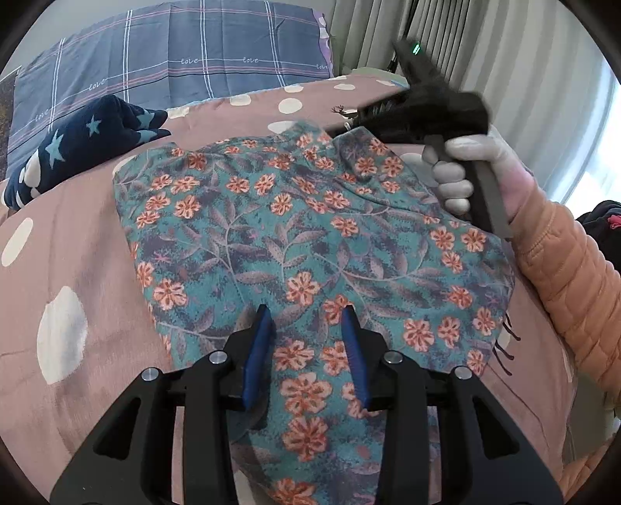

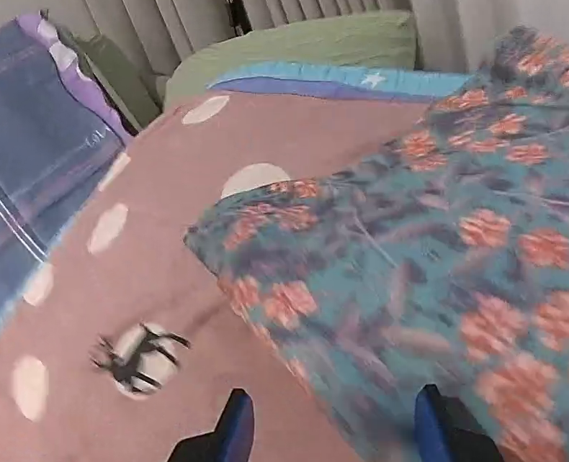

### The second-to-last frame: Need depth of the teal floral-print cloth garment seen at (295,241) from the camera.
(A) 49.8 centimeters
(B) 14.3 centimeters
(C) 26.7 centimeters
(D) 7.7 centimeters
(B) 14.3 centimeters

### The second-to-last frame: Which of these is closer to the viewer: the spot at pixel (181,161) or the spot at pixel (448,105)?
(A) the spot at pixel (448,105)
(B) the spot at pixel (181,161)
(A) the spot at pixel (448,105)

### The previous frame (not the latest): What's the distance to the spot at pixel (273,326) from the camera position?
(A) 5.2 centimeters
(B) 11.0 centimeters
(B) 11.0 centimeters

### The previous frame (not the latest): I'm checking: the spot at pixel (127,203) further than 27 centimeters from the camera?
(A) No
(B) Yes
(A) No

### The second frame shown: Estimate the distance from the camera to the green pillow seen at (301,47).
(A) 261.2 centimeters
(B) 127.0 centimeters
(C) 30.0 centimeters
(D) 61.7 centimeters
(D) 61.7 centimeters

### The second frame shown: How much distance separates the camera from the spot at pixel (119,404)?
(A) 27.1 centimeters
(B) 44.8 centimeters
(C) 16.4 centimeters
(A) 27.1 centimeters

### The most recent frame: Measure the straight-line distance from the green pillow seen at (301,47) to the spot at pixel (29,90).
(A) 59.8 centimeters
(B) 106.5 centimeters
(A) 59.8 centimeters

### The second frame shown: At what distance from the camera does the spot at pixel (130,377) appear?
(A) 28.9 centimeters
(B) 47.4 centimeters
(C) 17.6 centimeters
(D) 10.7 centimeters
(A) 28.9 centimeters

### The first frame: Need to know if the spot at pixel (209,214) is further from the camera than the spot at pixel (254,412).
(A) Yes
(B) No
(A) Yes

